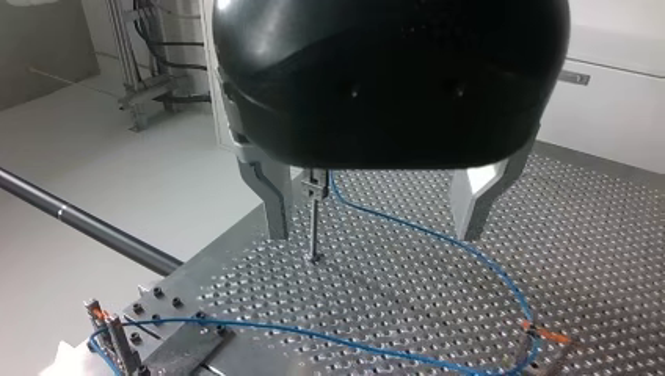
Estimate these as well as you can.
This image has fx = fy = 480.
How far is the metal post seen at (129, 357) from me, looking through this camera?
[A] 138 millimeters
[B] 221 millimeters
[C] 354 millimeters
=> [C] 354 millimeters
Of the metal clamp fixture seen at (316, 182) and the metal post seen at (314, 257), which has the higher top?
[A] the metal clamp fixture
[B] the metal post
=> [A] the metal clamp fixture
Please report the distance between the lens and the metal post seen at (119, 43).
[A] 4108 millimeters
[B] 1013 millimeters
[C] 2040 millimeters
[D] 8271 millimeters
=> [C] 2040 millimeters
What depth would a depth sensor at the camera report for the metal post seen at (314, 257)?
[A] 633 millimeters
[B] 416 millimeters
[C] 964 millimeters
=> [A] 633 millimeters
